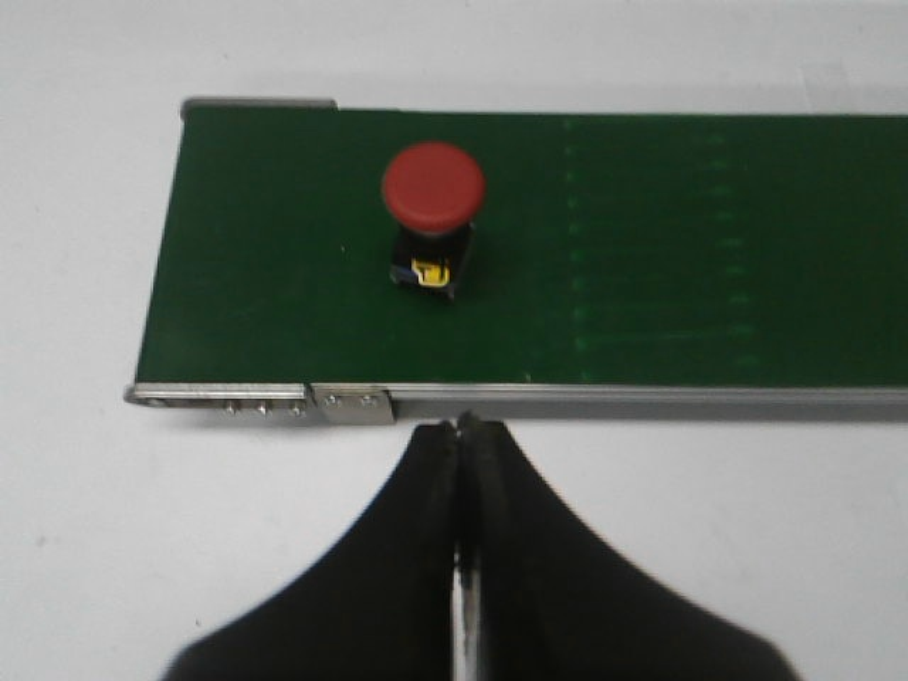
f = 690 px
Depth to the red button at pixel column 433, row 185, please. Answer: Around 0.263 meters.
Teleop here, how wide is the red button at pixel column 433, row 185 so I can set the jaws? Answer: About 0.038 meters.
